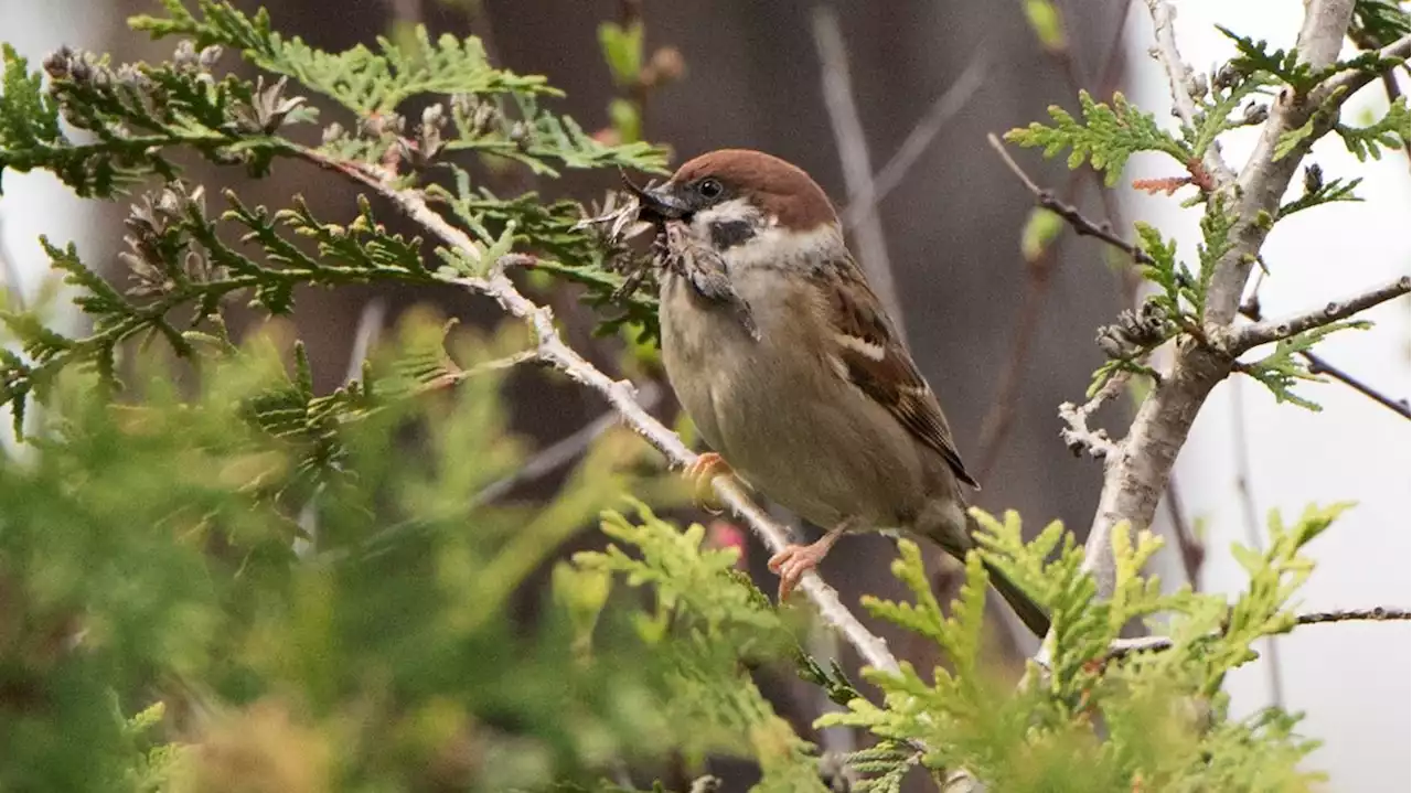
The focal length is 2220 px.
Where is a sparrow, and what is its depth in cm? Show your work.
Location: (801, 365)
Edge pixels: (678, 171), (1038, 632)
Size in pixels = sqrt((1038 - 678)^2 + (632 - 171)^2) = 585 px
Actual size: about 12.2 cm
Depth = focal length * actual size / size in pixels = 2220 * 12.2 / 585 = 46.3 cm
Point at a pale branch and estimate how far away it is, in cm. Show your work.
Location: (606, 388)
Edge pixels: (292, 147), (898, 667)
Size in pixels = sqrt((898 - 292)^2 + (667 - 147)^2) = 799 px
Actual size: about 13.7 cm
Depth = focal length * actual size / size in pixels = 2220 * 13.7 / 799 = 38.1 cm
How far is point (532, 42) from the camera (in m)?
0.617
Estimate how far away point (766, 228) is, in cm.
46.7
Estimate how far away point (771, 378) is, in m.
0.451
